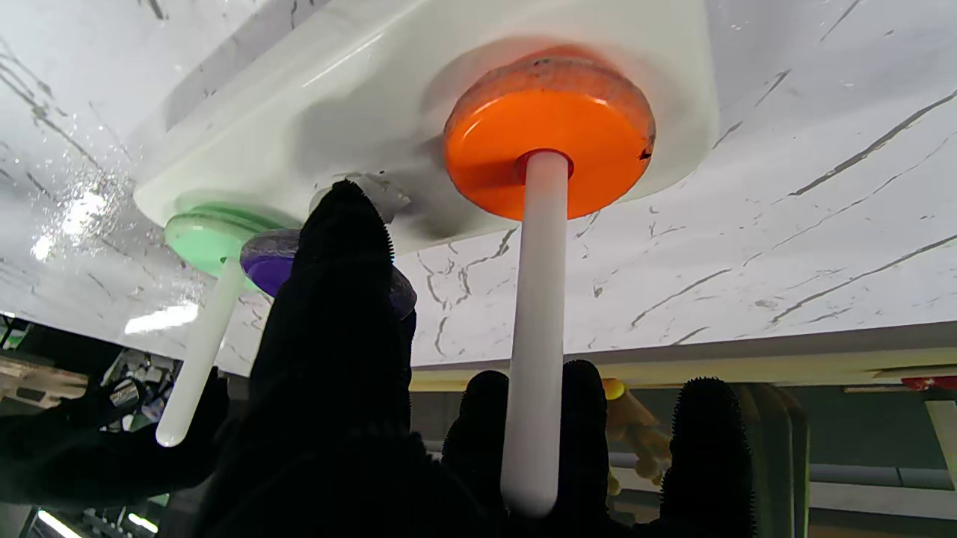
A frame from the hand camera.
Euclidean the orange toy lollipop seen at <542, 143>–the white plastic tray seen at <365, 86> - 4.6 cm
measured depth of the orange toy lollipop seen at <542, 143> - 9.6 cm
